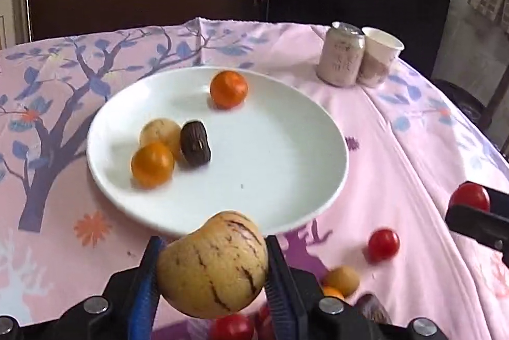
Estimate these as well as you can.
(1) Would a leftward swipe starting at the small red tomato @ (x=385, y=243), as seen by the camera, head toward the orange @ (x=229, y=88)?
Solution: yes
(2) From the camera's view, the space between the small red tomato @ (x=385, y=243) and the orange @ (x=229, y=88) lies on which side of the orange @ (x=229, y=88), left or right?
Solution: right
